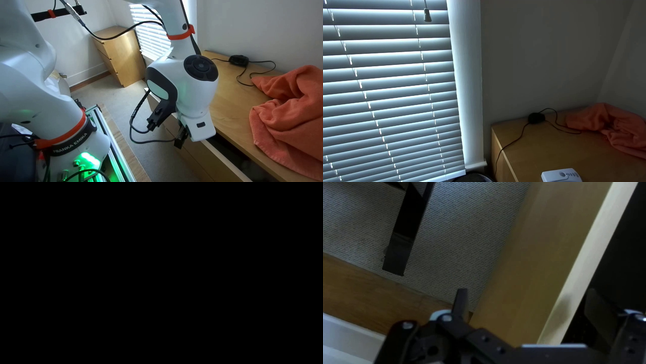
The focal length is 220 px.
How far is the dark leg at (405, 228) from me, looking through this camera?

71.5 cm.

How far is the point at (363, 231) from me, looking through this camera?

81.6 cm.

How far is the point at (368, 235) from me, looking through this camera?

82.0 cm.

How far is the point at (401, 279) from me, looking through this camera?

85.0 cm.

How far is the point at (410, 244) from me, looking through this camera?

72.4 cm.

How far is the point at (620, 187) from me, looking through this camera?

16.5 cm.

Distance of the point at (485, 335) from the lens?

Depth: 9.3 cm.

